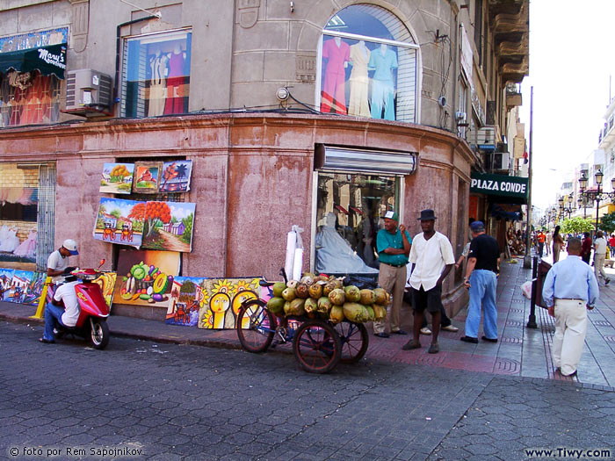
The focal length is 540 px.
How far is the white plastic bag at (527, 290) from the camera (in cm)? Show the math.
Edges: (529, 280), (527, 299)
Actual size ≈ 36.7 cm
Apparent size = √((529 - 527)² + (299 - 280)²) = 19 px
Distance from the camera = focal length × actual size / apparent size = 540 × 36.7 / 19 = 1043.1 cm
